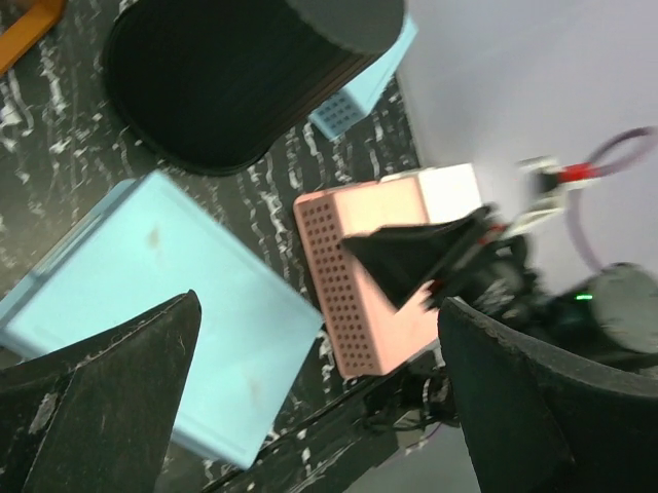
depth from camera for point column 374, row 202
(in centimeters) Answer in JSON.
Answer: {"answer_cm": 60.2}
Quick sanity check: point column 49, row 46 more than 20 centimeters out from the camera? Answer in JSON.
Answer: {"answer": true}
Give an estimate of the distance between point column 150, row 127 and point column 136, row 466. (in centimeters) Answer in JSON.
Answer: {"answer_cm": 43.2}
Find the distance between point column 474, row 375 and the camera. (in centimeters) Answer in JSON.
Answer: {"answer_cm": 11.1}
